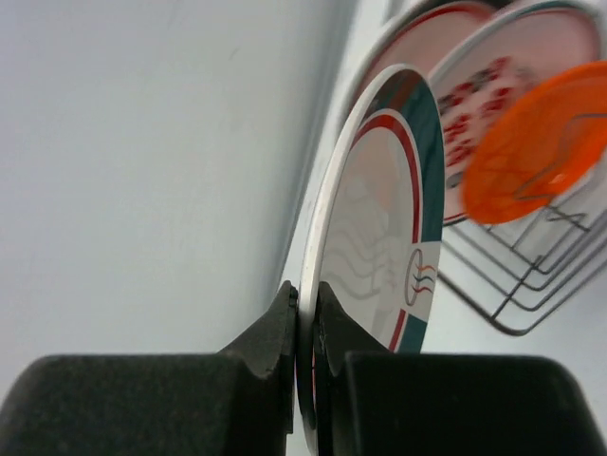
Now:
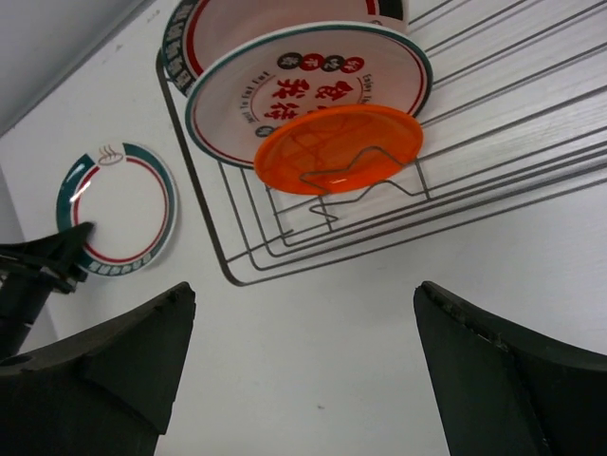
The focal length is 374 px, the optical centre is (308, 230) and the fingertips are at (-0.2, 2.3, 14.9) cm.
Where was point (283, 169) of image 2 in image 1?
[493, 202]
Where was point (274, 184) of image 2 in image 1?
[493, 220]
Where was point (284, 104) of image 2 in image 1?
[458, 146]
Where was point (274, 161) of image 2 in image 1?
[481, 200]
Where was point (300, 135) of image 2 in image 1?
[487, 162]
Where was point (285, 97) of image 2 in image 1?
[455, 139]
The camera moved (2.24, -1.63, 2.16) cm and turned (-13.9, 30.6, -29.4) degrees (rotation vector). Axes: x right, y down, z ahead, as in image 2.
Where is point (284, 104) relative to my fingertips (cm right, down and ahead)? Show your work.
Match in image 1: (458, 146)
Lens distortion: too large to triangulate
Depth by eye ≈ 30.6 cm
Right of the camera = (x - centre x) × depth / focal length = (284 - 308) × 30.6 / 374 = -2.0 cm
Down from the camera = (y - centre y) × depth / focal length = (104 - 230) × 30.6 / 374 = -10.3 cm
From the fingertips = (right, down, depth) - fingertips = (-2.0, -10.3, 30.6) - (-0.2, 2.3, 14.9) = (-1.8, -12.6, 15.7) cm
Between the fingers? no
